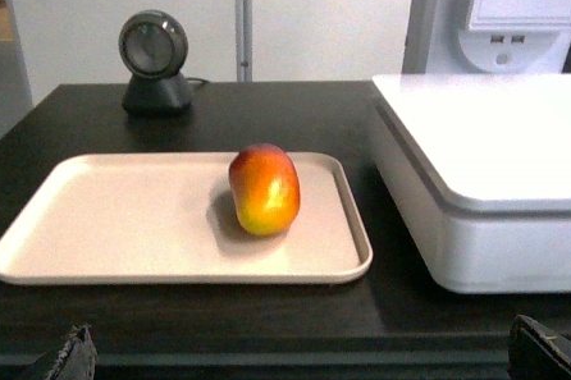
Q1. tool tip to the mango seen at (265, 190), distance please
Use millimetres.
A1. roughly 324 mm

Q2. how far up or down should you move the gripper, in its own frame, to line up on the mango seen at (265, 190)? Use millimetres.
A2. 124 mm down

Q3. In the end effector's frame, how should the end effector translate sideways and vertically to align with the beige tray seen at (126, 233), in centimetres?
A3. 11.8 cm left / 17.2 cm down

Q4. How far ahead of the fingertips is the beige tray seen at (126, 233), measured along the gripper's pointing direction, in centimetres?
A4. roughly 30.9 cm

